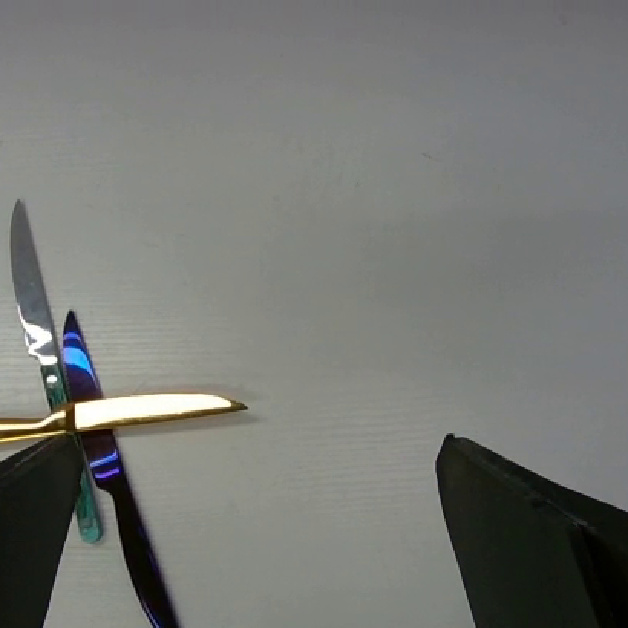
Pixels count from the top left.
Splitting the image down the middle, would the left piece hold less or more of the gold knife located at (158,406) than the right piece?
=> more
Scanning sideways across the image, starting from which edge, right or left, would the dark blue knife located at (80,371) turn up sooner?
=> left
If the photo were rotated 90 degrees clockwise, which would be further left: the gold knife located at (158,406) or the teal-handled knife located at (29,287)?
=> the gold knife
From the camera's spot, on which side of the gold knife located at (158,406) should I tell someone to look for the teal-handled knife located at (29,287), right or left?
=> left
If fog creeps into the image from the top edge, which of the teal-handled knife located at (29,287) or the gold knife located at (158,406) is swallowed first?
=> the teal-handled knife
